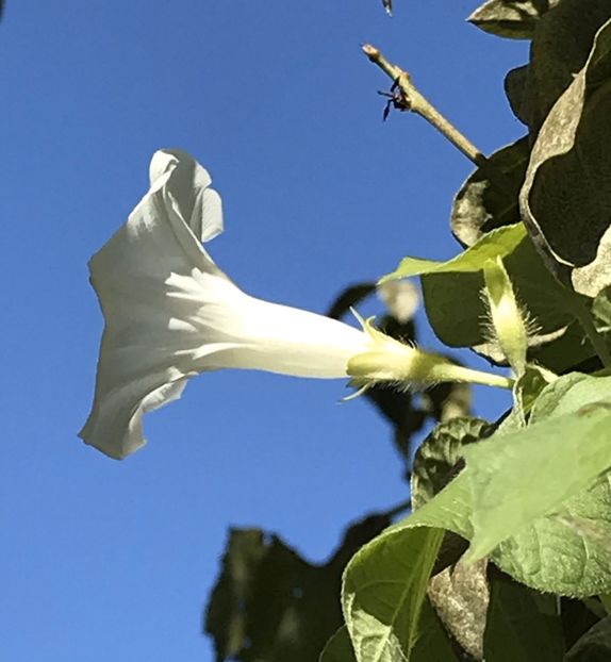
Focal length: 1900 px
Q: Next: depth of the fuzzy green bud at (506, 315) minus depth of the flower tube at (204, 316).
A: -4.8 cm
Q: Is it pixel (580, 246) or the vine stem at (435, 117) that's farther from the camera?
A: the vine stem at (435, 117)
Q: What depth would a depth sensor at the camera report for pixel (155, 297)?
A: 34.2 cm
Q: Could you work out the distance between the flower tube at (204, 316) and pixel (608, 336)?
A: 8.2 cm
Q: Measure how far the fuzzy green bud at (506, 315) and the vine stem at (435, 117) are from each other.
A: 5.3 cm
